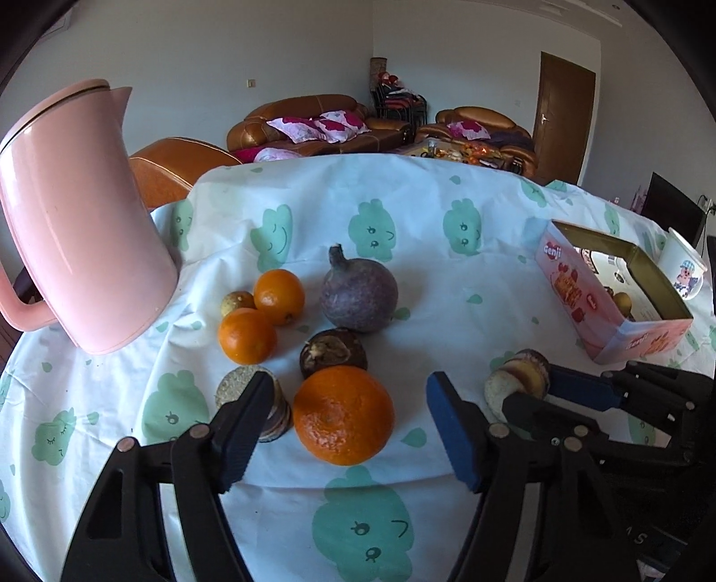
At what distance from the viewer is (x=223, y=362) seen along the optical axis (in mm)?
163

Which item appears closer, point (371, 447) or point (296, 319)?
point (371, 447)

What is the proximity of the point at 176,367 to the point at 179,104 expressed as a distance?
2.44 m

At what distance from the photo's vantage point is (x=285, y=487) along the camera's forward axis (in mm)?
112

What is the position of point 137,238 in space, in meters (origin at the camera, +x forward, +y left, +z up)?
(0.171, 0.176, 0.056)

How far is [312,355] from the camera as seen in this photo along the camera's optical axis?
144 millimetres

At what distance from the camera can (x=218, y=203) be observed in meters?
0.23

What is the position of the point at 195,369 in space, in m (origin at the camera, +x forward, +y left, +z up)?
(0.153, 0.099, -0.041)

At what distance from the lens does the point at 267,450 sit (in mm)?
126

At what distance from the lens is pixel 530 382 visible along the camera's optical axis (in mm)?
117

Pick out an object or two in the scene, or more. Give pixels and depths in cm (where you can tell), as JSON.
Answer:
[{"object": "pink kettle", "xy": [84, 224]}, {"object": "purple round fruit", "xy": [359, 294], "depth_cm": 15.6}, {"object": "small yellowish fruit", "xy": [238, 302], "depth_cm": 17.5}, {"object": "white cup", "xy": [685, 269]}, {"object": "brown bulb", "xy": [333, 351], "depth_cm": 14.7}, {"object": "big orange", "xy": [345, 413], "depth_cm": 10.4}]

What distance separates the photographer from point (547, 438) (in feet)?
0.29

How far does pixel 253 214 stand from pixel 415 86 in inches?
177.16

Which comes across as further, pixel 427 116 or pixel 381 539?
pixel 427 116

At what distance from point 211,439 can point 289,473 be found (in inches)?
2.73

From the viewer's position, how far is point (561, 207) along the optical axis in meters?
0.25

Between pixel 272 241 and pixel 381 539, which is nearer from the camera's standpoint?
pixel 381 539

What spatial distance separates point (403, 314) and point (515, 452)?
139 millimetres
